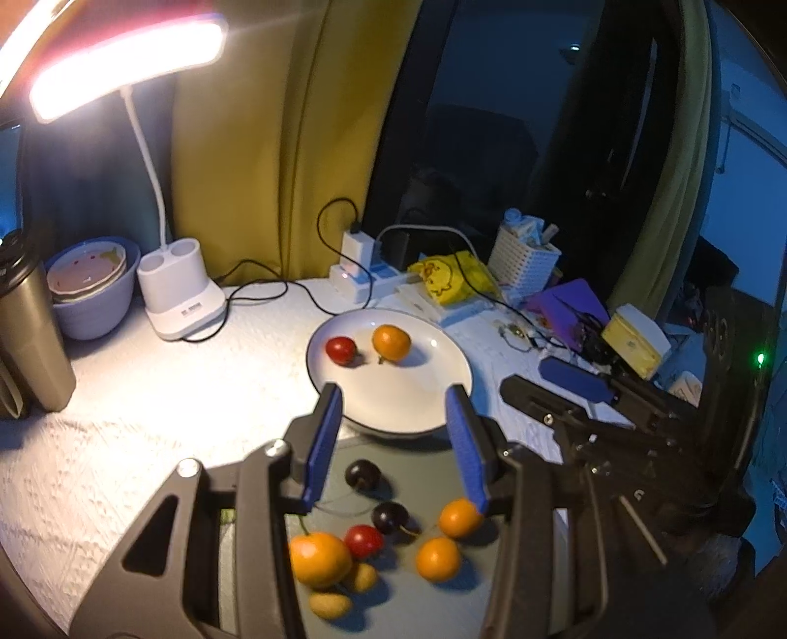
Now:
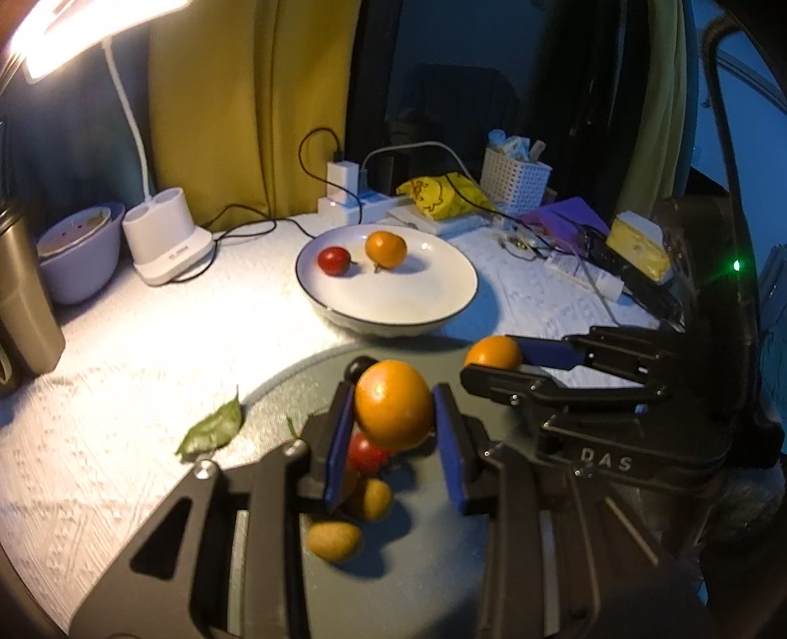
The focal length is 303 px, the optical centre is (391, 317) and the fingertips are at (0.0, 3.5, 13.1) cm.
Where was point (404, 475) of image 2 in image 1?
[387, 558]
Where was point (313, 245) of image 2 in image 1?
[323, 329]
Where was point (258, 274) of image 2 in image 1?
[268, 348]
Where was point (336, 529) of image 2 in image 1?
[333, 599]
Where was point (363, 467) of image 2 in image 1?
[356, 555]
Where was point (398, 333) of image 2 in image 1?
[394, 436]
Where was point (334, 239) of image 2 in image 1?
[343, 326]
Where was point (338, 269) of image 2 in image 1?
[344, 360]
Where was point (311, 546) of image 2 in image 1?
[312, 608]
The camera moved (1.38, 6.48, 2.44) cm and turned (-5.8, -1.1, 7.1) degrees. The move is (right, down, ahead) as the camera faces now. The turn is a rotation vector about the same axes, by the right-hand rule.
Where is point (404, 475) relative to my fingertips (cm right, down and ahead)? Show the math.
Match in image 1: (387, 558)
Lens distortion: too large to triangulate
Depth by eye ≈ 16.3 cm
Right of the camera ≈ 0.7 cm
Down from the camera ≈ 9.4 cm
From the fingertips = (right, down, depth) − fingertips = (0.7, 9.4, 16.3) − (0.0, 3.5, 13.1) = (0.7, 5.9, 3.2) cm
Would the fingertips close on that exact spot? no
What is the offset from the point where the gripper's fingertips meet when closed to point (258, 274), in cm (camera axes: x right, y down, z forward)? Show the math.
Match in image 1: (268, 348)
Lens distortion: too large to triangulate
Depth by eye ≈ 30.1 cm
Right of the camera ≈ -14.3 cm
Down from the camera ≈ -4.7 cm
From the fingertips = (right, down, depth) − fingertips = (-14.3, -4.7, 30.1) − (0.0, 3.5, 13.1) = (-14.3, -8.2, 17.0) cm
Would the fingertips close on that exact spot? no
